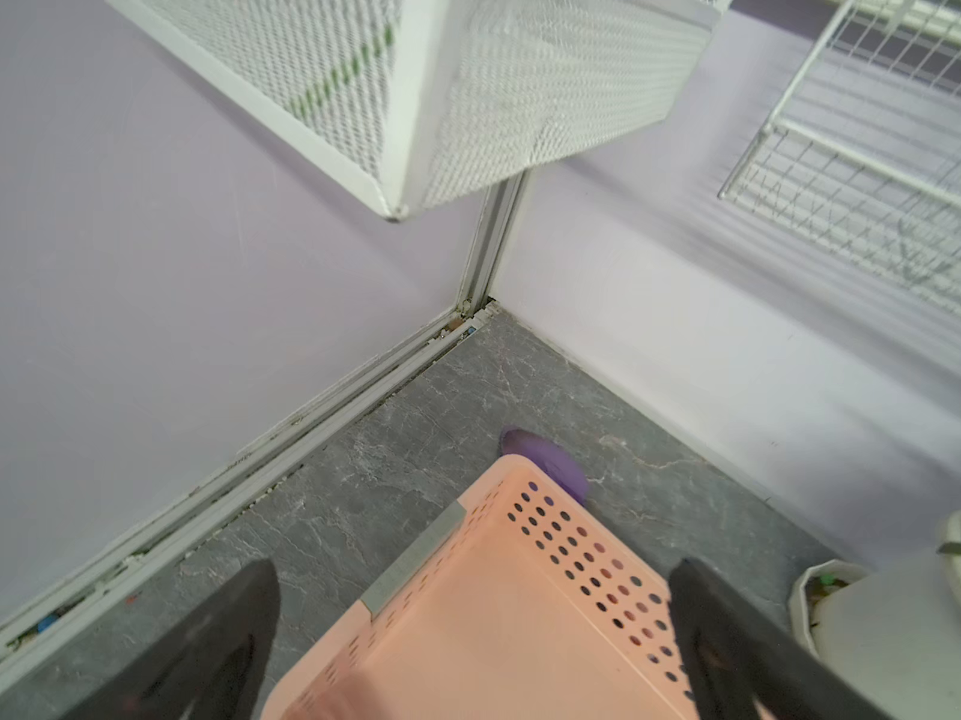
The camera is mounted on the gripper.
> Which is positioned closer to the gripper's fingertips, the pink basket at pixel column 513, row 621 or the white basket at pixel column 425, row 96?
white basket
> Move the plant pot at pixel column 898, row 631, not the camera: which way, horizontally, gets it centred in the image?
left
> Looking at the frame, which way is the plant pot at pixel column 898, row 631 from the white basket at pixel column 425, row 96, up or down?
down
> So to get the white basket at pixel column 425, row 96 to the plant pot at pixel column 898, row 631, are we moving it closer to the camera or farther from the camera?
farther
